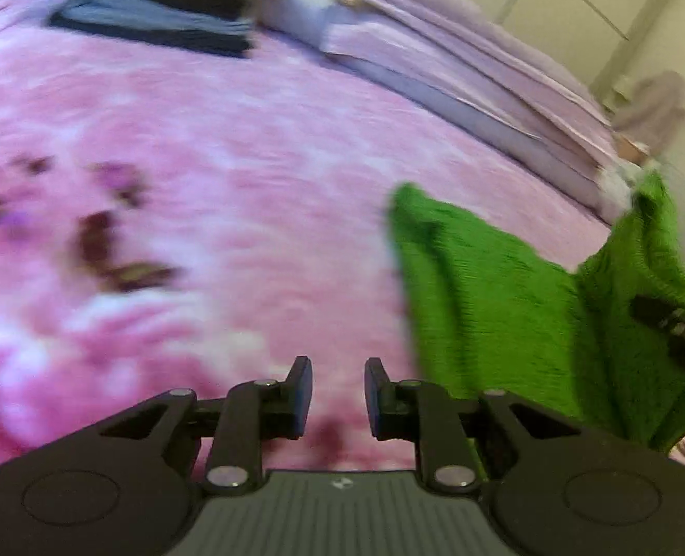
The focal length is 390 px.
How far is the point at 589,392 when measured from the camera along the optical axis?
24.9cm

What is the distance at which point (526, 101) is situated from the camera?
697 millimetres

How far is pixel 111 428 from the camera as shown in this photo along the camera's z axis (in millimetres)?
70

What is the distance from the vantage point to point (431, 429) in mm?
77

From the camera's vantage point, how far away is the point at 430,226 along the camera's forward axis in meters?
0.297

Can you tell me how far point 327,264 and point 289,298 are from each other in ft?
0.166

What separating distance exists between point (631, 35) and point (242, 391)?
282.6cm

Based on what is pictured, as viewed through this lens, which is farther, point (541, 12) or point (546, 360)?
point (541, 12)

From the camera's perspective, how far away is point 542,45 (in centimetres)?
176.4

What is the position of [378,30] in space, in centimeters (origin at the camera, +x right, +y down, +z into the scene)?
(6.9, -46.9, 62.4)

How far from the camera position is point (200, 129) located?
12.53 inches

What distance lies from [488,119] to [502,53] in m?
0.149

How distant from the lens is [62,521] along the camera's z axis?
0.040 meters

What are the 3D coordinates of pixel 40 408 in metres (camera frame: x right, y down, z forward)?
(-0.120, 0.052, 0.112)

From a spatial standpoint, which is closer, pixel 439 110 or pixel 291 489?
pixel 291 489

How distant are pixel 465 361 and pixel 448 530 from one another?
7.29 inches

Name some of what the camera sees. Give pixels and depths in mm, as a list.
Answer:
- pink flowered blanket (197, 149): 293 mm
- green knitted sweater (487, 305): 257 mm

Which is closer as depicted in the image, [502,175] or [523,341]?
[523,341]
